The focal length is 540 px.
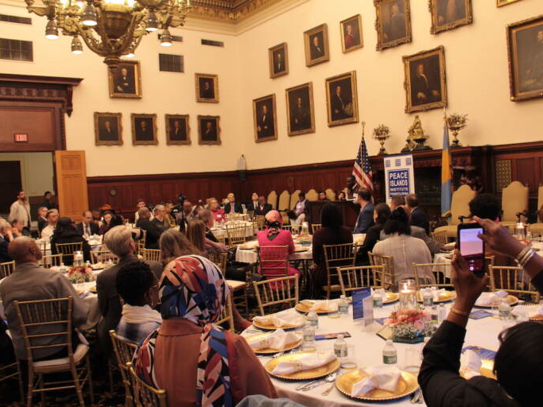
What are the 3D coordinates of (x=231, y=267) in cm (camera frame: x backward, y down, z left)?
(-846, 100, 62)

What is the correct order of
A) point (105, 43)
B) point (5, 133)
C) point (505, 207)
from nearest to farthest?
1. point (105, 43)
2. point (505, 207)
3. point (5, 133)

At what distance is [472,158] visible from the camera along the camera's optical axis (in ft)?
39.2

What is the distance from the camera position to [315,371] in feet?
9.23

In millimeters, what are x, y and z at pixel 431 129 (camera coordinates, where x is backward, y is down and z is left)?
(-13394, -1832, -3981)

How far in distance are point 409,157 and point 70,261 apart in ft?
26.2

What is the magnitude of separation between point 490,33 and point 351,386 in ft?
37.6

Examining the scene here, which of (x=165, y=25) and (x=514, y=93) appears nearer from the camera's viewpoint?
(x=165, y=25)

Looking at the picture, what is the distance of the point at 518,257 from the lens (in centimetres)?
194

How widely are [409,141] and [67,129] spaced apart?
33.9ft

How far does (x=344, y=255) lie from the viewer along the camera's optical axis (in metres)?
7.08

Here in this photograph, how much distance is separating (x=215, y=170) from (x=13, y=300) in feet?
50.3

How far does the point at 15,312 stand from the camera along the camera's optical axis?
455 centimetres

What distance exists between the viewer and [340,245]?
6928 mm

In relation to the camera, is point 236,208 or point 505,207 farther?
point 236,208

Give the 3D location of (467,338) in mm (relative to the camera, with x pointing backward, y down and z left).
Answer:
(-3165, 794, -1157)

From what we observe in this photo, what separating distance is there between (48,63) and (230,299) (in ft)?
48.3

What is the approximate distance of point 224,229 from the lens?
11207 millimetres

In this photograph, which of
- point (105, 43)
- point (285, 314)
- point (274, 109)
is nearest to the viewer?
point (285, 314)

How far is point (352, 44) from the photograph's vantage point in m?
15.4

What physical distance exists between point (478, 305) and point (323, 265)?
324 centimetres

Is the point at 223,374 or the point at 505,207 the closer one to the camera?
the point at 223,374

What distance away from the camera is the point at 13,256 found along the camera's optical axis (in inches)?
183
